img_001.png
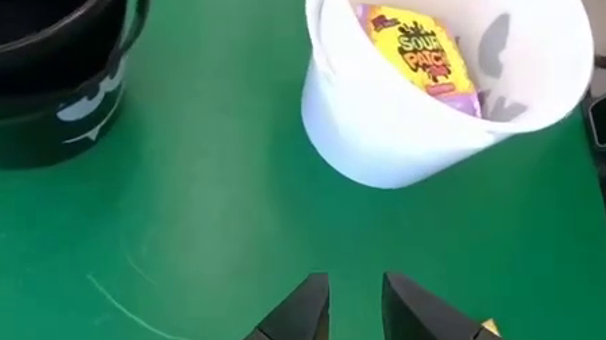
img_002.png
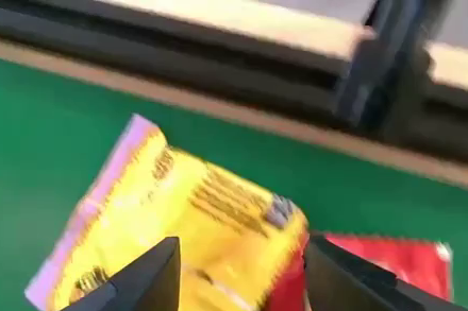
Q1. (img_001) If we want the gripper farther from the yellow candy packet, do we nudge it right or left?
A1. Left.

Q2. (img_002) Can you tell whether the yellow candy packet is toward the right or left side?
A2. Left.

